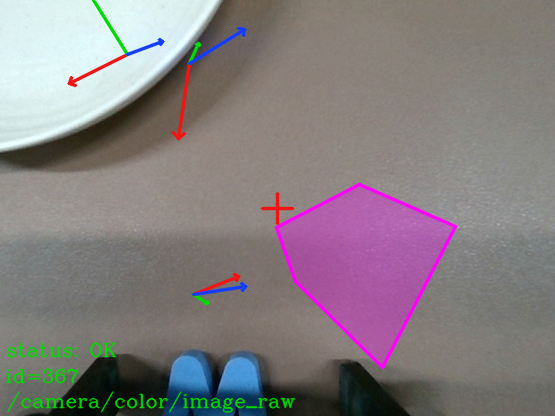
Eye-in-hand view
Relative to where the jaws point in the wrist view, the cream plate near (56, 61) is 124 mm up.
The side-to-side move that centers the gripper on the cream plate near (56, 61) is 70 mm to the left.
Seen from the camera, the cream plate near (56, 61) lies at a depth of 153 mm.
